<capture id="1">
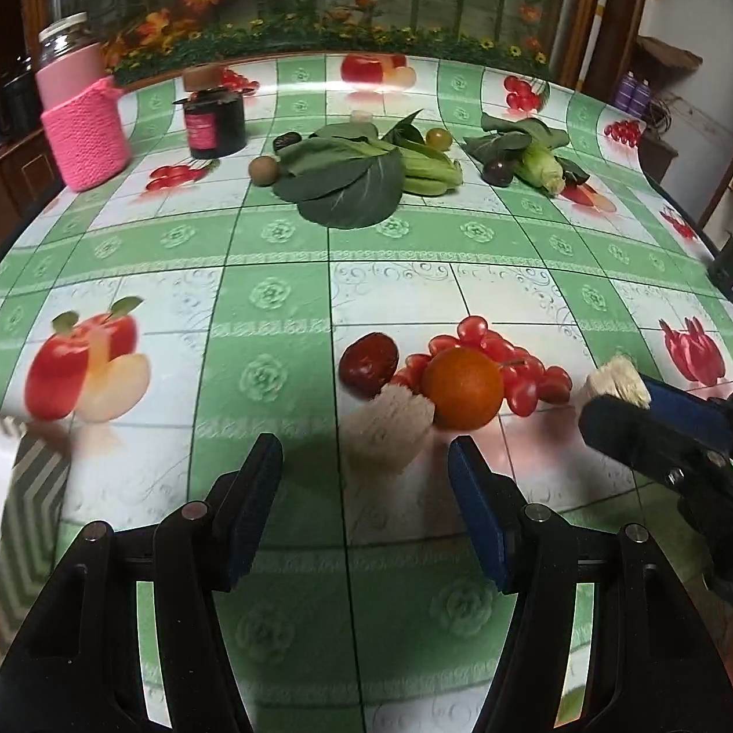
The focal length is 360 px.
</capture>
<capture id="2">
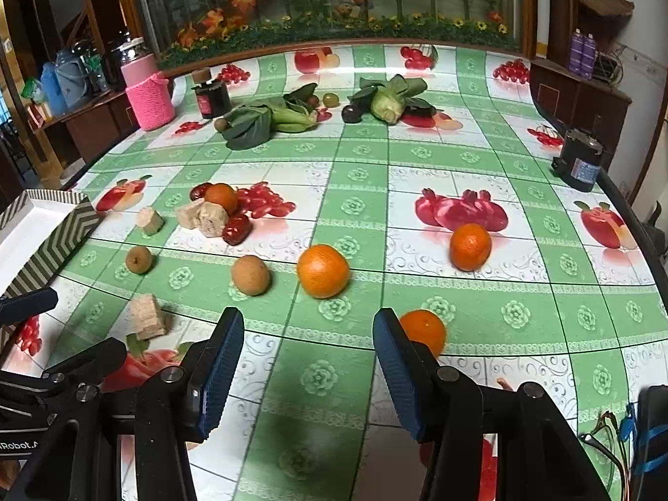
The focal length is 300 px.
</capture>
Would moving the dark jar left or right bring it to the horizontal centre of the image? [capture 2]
Right.
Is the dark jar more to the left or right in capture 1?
Left.
